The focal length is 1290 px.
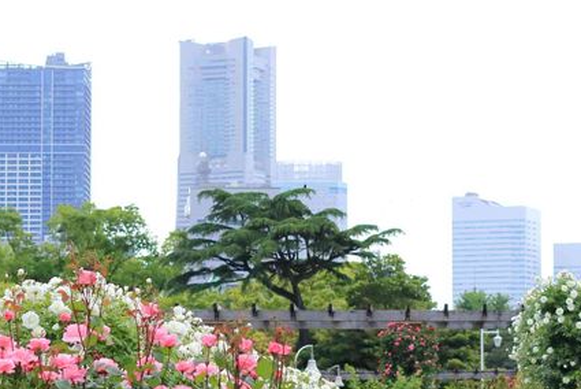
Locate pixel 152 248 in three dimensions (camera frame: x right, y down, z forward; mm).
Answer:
(-4956, 1944, 46261)

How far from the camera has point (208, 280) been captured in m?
34.7

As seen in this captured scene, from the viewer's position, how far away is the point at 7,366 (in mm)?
5437

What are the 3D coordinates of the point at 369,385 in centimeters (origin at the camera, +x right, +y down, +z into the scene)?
(114, 274, 1842)

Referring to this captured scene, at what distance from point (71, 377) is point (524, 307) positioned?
35.8 feet

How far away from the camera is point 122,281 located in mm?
38673

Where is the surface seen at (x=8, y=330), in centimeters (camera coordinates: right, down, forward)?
(-157, 76, 717)

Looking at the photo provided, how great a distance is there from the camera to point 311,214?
3378cm

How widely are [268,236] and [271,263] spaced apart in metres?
0.99

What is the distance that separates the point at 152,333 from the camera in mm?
5712

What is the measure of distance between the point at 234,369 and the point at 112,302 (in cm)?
256

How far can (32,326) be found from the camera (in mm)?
6296

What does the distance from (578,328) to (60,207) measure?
3051 centimetres

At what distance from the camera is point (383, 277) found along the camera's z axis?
36.5 m

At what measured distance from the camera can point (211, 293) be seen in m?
32.4

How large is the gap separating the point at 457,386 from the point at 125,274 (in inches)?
839

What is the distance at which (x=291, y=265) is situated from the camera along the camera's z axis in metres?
34.1

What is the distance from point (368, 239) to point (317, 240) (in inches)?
52.8
